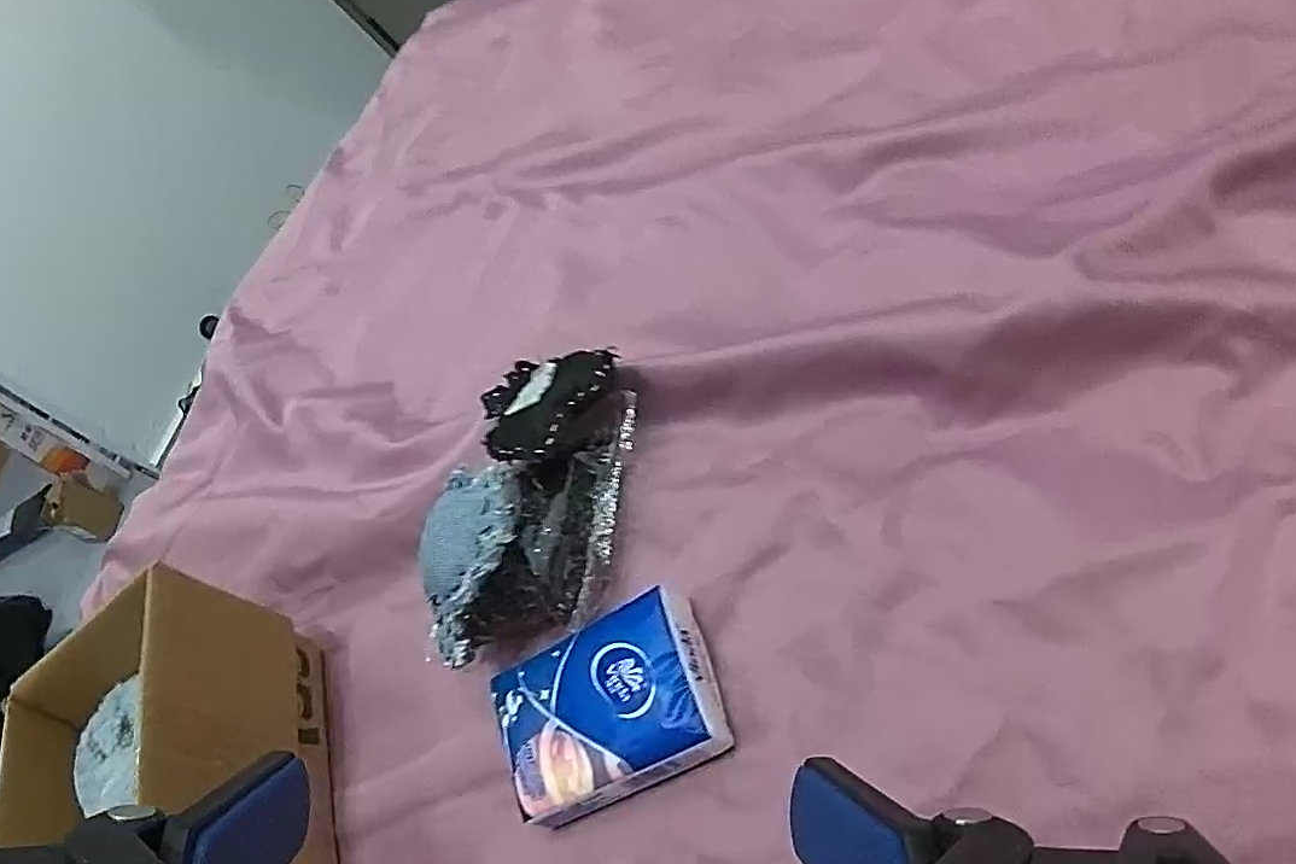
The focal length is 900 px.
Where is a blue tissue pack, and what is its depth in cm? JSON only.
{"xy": [612, 708], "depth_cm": 25.9}
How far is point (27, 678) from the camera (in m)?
0.388
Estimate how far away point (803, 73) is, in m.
0.355
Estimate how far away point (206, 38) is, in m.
1.281
